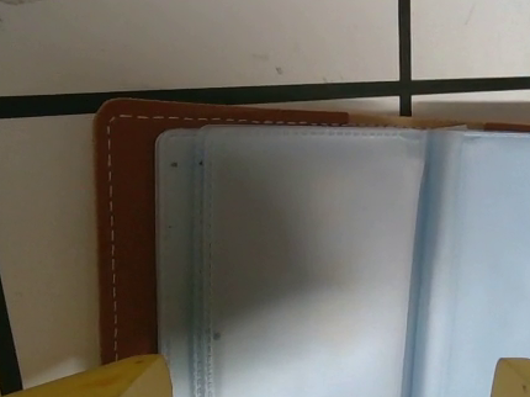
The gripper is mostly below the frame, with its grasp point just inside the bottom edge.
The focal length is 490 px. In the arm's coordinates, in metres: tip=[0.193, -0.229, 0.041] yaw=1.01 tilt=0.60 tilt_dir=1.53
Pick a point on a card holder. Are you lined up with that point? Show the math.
Card holder: pixel (351, 274)
Going straight down, the gripper lands at: (296, 348)
Offset right in the image ≈ 0.013 m
Offset up in the image ≈ 0.015 m
Image right, in the arm's axes = (cos(yaw), sin(yaw)) = (cos(1.01), sin(1.01)) = (0.532, 0.847)
Image up, in the arm's axes = (-sin(yaw), cos(yaw)) = (-0.847, 0.532)
Move = offset right · image right + offset up · image up = 0.013 · (0.532, 0.847) + 0.015 · (-0.847, 0.532) = (-0.006, 0.019) m
Target = tip + move = (0.193, -0.229) + (-0.006, 0.019) = (0.187, -0.210) m
Length of the move = √((-0.006)² + 0.019²) = 0.01992 m
Lined up (within 0.02 m)? 0.01992 < 0.02, so yes
